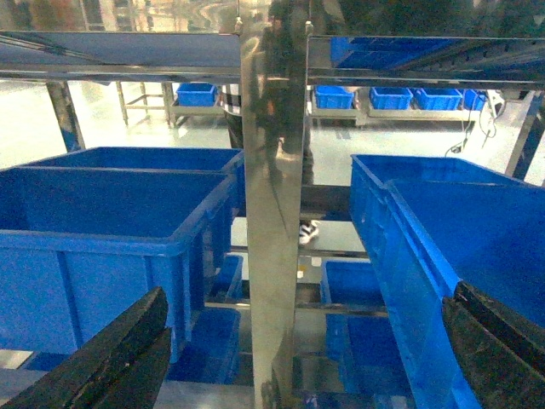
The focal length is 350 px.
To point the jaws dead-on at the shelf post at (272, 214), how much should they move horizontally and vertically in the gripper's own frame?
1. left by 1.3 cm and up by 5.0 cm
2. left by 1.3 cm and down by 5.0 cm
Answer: 2
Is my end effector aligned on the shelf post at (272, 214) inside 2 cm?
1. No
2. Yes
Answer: 1
